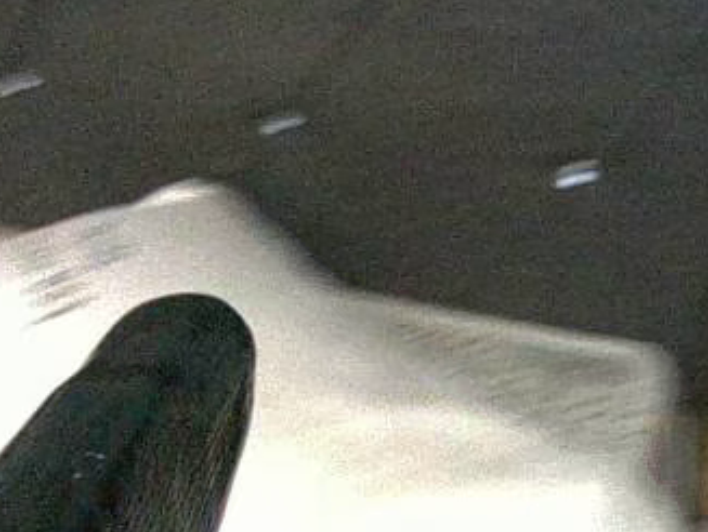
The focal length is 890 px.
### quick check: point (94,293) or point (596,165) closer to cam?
point (94,293)

